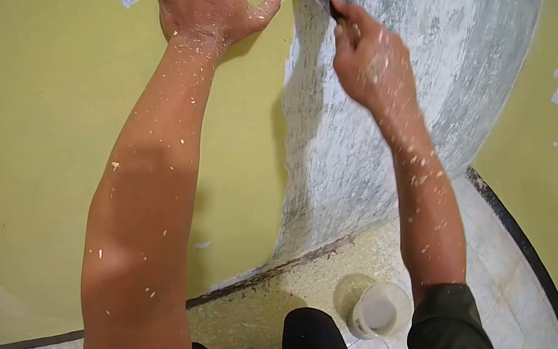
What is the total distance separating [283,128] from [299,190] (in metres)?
0.20

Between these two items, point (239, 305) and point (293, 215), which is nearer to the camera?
point (293, 215)

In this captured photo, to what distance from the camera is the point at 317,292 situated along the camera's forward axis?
0.95m

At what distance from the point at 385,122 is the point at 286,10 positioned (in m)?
0.20

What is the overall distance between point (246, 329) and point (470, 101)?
120.7cm

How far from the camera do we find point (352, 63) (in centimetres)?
22.3

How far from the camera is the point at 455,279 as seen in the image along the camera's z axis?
0.23 metres

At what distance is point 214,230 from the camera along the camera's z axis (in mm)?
571

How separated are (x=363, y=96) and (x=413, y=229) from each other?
5.89 inches

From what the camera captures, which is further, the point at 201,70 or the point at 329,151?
the point at 329,151

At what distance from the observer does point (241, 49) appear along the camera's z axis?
0.981 feet

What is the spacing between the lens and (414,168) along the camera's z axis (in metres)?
0.23

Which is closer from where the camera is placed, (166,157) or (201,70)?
(166,157)

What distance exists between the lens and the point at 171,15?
0.699 feet

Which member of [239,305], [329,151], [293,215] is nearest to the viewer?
[329,151]

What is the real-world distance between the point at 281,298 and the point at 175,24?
0.95 metres

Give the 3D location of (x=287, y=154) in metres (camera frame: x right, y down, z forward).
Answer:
(0.016, -0.038, 0.496)

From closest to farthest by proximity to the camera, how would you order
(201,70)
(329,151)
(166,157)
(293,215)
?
(166,157), (201,70), (329,151), (293,215)

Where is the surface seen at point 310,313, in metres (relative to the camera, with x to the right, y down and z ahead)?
(0.098, 0.393, 0.664)

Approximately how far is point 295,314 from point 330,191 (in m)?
0.37

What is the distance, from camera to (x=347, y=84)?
23.6cm

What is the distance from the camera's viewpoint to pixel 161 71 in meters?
0.20

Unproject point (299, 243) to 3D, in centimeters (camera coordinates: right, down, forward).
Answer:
(6.9, 22.9, 84.6)
